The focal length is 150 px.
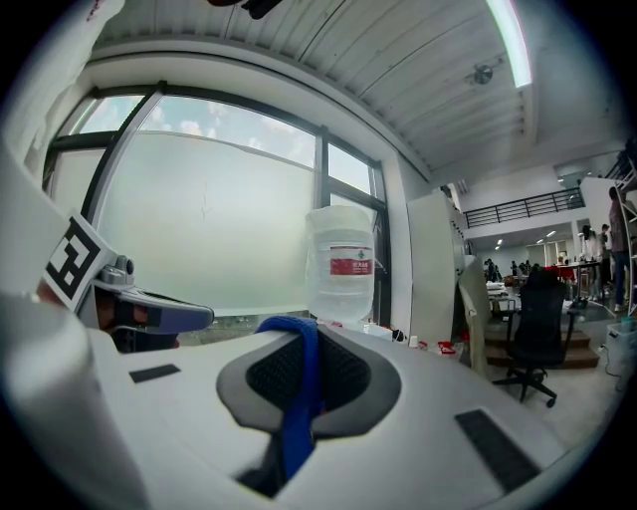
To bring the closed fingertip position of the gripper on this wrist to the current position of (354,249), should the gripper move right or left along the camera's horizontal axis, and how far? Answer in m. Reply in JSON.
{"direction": "right", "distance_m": 0.133}

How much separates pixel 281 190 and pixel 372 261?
0.912m

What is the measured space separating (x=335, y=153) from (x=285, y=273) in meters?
1.435

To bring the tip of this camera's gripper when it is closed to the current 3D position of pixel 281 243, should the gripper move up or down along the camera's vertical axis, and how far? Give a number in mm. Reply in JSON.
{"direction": "up", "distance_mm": 119}

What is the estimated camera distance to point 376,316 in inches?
64.73

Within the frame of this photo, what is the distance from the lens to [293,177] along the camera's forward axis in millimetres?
1180

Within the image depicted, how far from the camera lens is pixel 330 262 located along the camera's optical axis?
51.0cm

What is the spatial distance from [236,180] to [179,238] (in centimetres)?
54.1

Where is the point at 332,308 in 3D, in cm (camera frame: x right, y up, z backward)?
(5.1, -18.8, -48.7)

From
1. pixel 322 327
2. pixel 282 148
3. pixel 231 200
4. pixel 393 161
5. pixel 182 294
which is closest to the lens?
pixel 322 327

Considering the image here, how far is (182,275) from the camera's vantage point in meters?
0.715

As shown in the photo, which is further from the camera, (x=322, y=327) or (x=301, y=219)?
(x=301, y=219)

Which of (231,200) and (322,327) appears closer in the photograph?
(322,327)

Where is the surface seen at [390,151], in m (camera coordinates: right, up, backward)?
(0.942, 1.303, -1.621)

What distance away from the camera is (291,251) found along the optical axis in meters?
1.117

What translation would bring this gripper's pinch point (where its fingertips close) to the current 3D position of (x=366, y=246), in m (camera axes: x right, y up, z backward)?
(0.184, 0.075, -0.421)

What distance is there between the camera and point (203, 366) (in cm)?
4.3

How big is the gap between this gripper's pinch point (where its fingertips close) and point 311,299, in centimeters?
44.2

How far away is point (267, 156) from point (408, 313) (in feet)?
6.475

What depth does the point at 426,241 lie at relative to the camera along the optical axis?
129.7cm

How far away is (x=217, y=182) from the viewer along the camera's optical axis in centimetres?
86.0

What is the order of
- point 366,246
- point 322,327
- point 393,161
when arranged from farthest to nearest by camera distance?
point 393,161, point 366,246, point 322,327

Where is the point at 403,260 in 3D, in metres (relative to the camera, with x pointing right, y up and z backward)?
(0.931, -0.087, -1.501)

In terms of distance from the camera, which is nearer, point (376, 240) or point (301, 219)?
point (301, 219)

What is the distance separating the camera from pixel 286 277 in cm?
107.9

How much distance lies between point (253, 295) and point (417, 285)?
1.486 meters

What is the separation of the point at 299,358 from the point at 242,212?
3.456 feet
